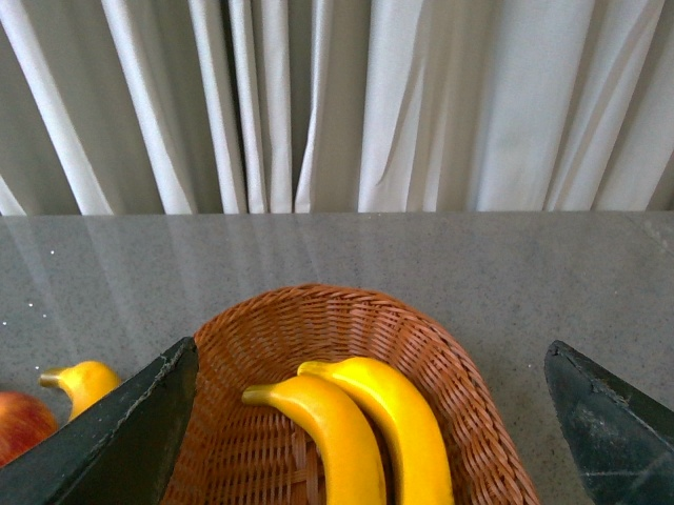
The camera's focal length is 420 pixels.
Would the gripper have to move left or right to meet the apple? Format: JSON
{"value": "left"}
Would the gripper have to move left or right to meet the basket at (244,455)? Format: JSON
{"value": "left"}
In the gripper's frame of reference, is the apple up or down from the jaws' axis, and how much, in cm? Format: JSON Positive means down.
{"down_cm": 17.1}
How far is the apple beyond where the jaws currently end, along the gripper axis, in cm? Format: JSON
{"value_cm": 11.5}
